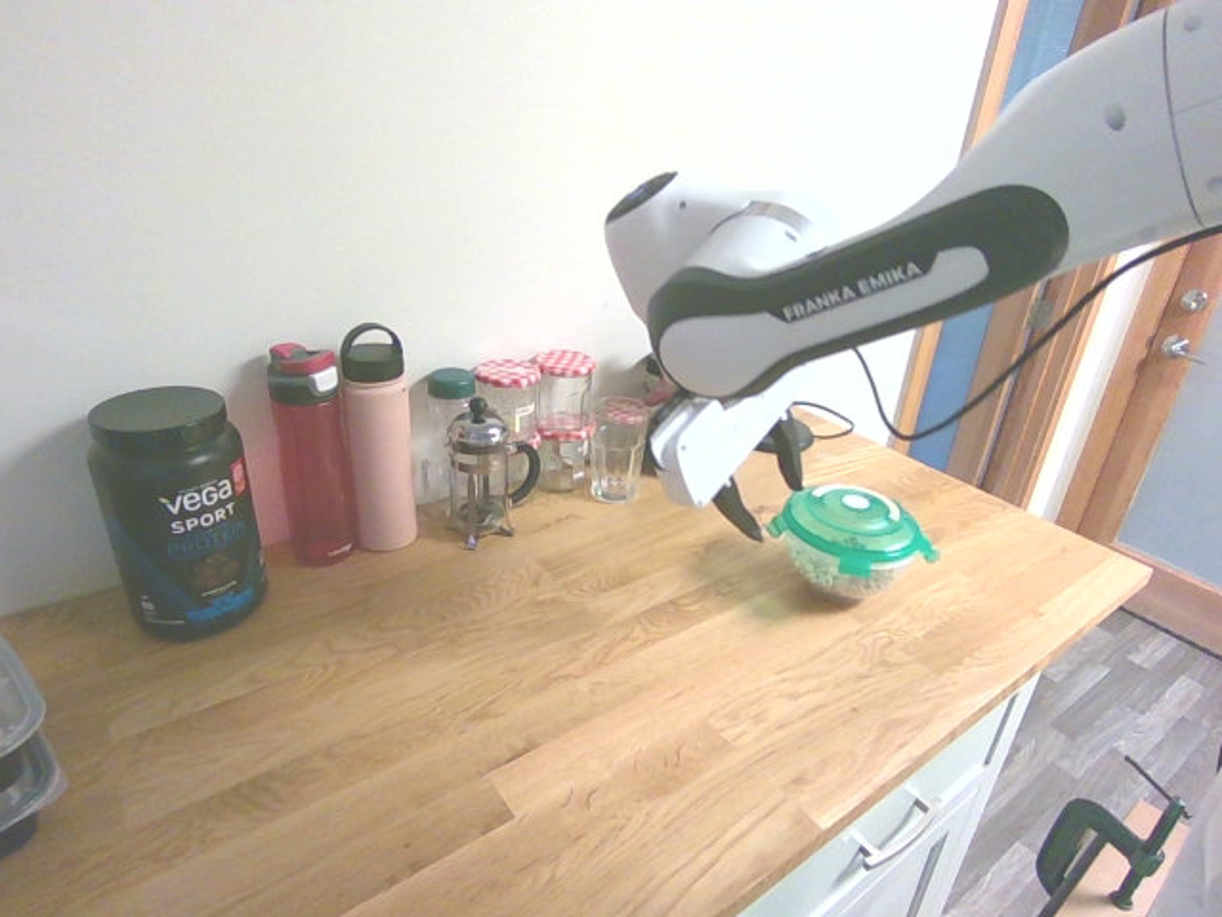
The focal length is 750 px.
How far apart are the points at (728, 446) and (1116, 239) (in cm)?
34.4
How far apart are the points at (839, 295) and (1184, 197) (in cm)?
16.3
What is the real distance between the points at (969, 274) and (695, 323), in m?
0.16
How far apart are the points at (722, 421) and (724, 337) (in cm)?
19.9
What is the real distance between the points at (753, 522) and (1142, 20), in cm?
47.1
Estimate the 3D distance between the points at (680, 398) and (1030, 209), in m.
0.32
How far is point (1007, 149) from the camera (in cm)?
38.2
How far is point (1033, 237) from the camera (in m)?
0.38
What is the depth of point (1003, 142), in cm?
38.6
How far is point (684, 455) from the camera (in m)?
0.64
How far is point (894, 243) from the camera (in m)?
0.41
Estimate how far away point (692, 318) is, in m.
0.48
